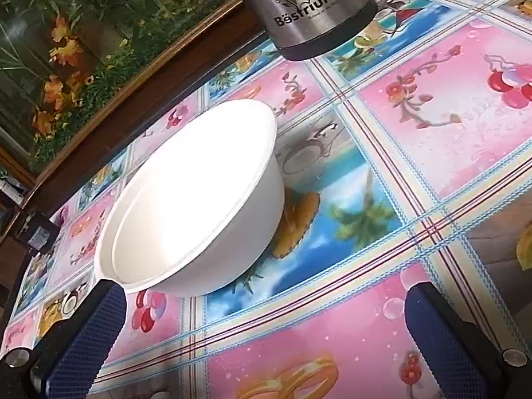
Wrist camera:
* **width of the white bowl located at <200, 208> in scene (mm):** 112
